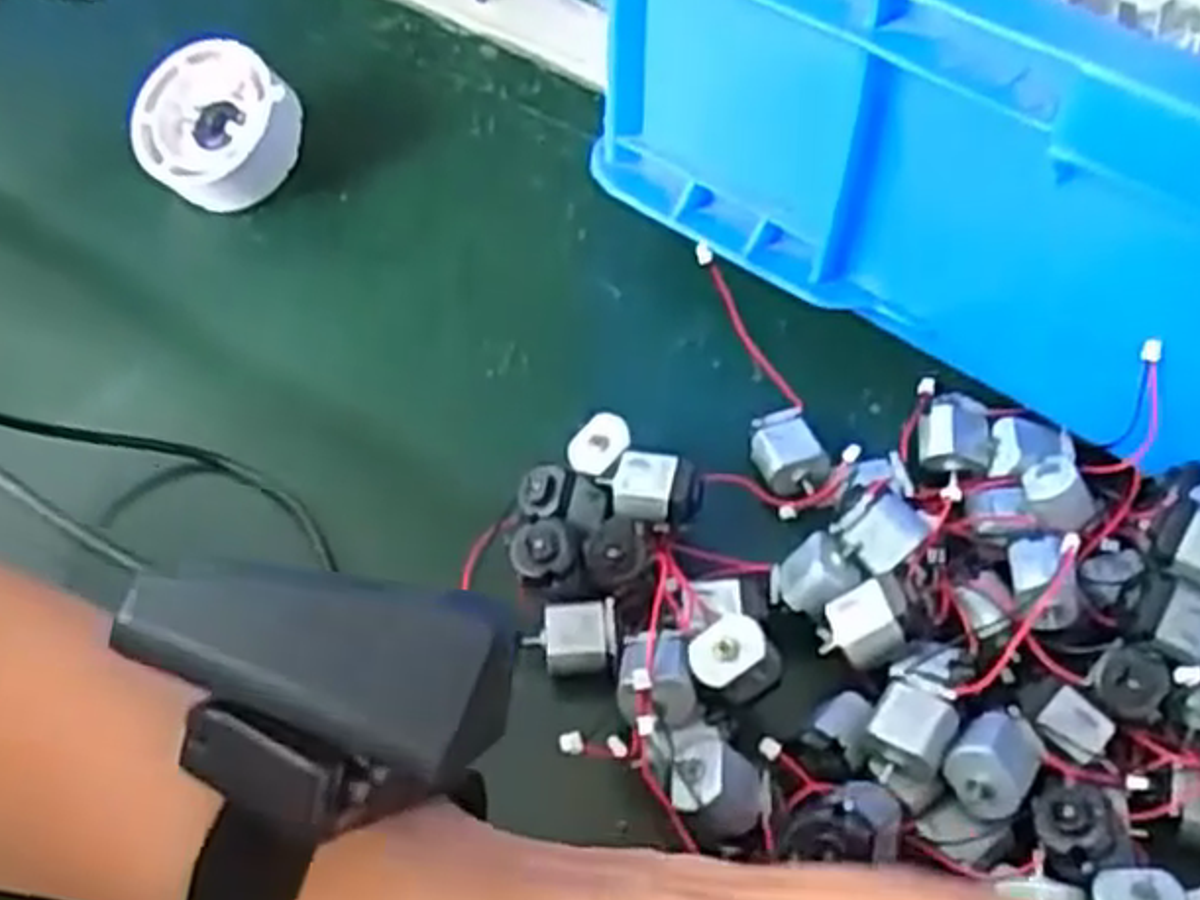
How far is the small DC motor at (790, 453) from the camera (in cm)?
38.2
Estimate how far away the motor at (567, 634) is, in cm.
34.4
